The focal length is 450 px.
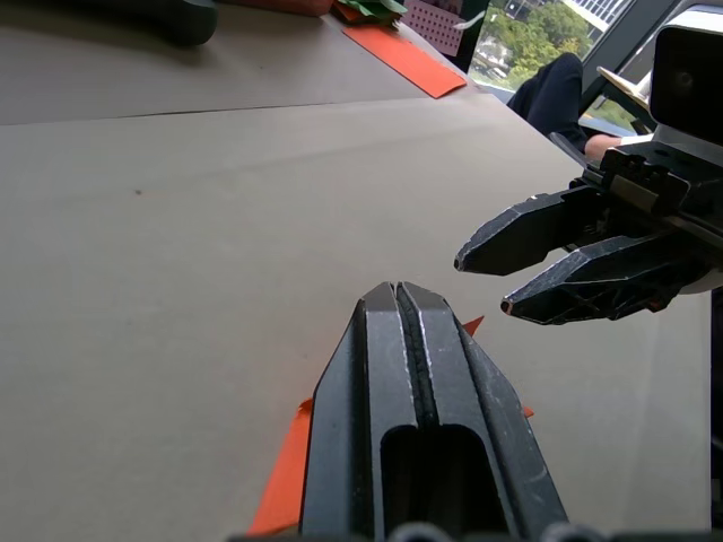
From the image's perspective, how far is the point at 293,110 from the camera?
353mm

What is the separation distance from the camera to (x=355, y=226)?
0.934 ft

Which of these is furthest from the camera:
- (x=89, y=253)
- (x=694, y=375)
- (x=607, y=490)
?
(x=694, y=375)

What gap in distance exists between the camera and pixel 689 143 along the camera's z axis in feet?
0.561

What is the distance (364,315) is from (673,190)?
0.464ft

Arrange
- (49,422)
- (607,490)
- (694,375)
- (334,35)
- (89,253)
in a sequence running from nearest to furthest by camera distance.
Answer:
(49,422)
(89,253)
(607,490)
(694,375)
(334,35)

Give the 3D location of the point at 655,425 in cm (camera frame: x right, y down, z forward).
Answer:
(19.7, 10.3, 28.8)

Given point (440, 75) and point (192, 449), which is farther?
point (440, 75)

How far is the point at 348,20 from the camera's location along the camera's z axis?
56.8 centimetres

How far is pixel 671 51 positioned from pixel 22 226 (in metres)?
0.261

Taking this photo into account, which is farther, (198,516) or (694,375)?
(694,375)

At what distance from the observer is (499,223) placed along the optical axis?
16.7 centimetres

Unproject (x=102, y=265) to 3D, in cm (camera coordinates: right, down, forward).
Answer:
(-10.9, -0.2, 18.7)

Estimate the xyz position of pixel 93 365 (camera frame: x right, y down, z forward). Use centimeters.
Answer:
(-9.6, 3.5, 15.9)

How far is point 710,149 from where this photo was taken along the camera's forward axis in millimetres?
166

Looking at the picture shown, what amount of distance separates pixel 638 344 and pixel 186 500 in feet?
1.135

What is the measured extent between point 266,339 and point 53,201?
11.4 centimetres

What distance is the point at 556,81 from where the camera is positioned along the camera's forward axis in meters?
1.311

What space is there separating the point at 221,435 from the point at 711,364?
434 mm

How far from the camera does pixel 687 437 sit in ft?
0.964

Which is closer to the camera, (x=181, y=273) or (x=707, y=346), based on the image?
(x=181, y=273)

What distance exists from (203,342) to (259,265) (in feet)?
0.179

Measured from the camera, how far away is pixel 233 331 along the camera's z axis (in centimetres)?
19.4
